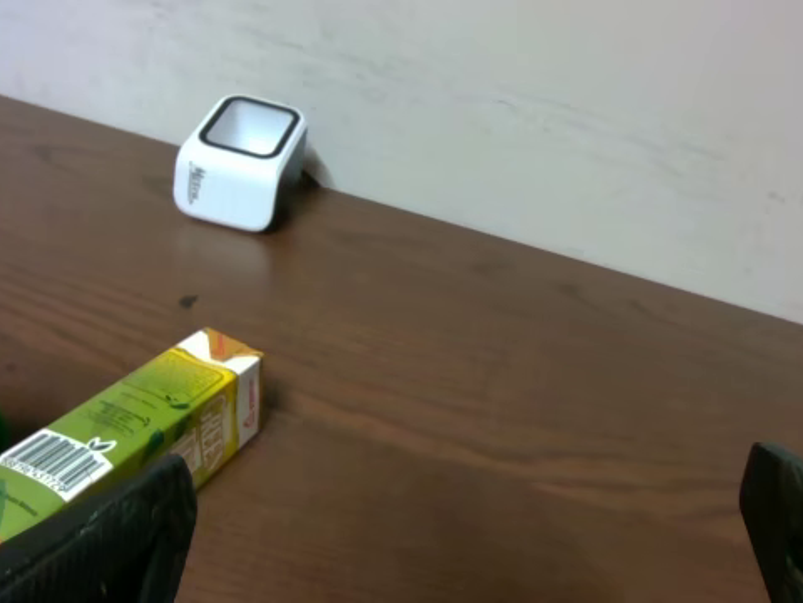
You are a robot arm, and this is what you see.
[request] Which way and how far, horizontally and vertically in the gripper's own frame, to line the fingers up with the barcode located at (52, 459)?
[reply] 0.146 m to the left and 0.062 m down
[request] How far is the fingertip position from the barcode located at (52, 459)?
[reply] 0.177 m
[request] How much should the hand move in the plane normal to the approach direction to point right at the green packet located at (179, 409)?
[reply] 0.119 m to the left and 0.066 m down
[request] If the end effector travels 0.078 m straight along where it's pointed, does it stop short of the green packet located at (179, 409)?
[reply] yes
